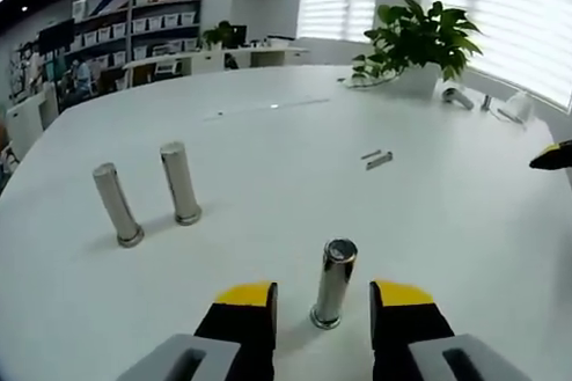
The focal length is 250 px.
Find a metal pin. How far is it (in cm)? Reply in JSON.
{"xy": [341, 251], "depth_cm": 9.3}
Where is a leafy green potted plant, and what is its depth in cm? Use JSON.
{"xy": [415, 37], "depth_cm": 65.1}
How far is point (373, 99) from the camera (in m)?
0.607
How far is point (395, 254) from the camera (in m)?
0.173
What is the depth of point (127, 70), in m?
1.967
